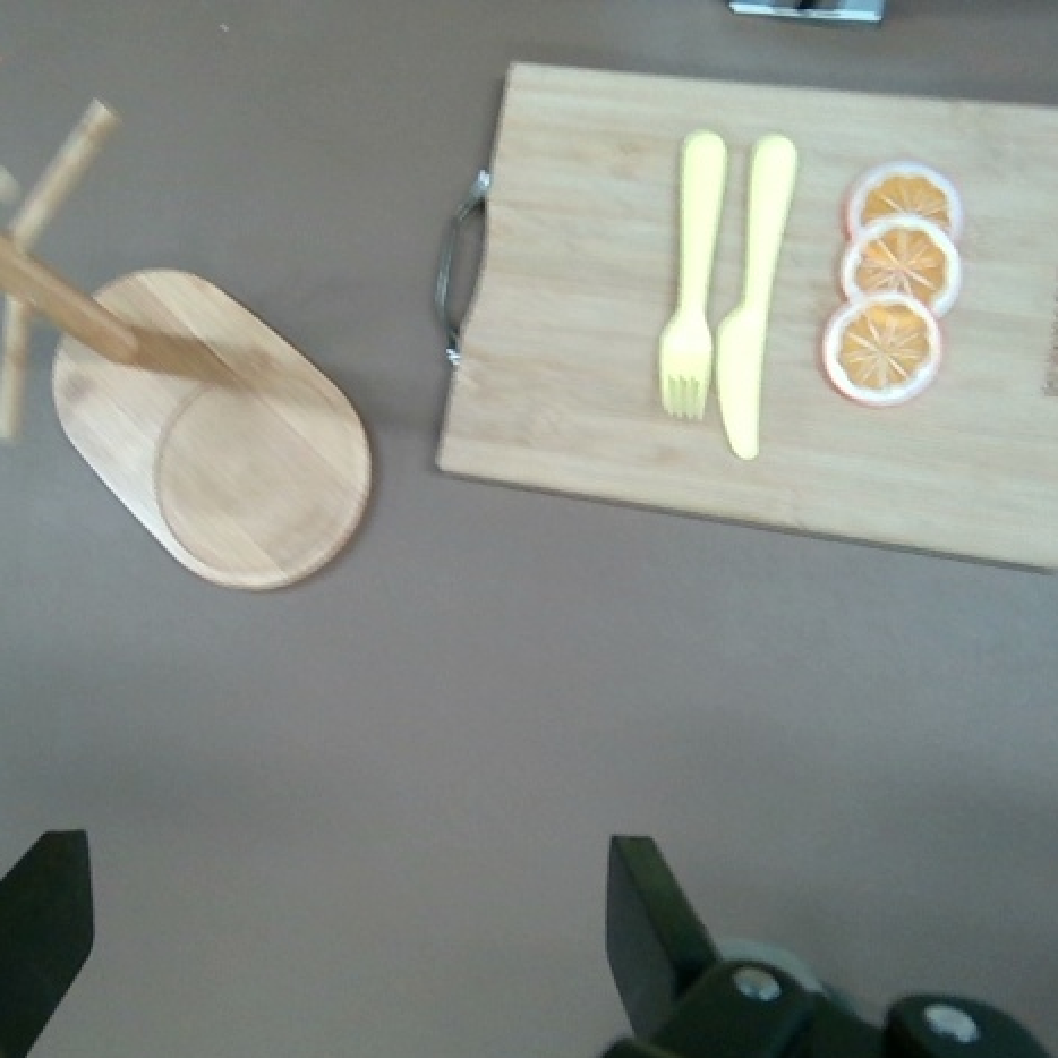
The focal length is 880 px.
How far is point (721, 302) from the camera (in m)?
0.468
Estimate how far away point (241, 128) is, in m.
0.540
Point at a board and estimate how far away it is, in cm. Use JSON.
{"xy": [973, 470], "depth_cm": 44.6}
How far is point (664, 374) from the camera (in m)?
0.467
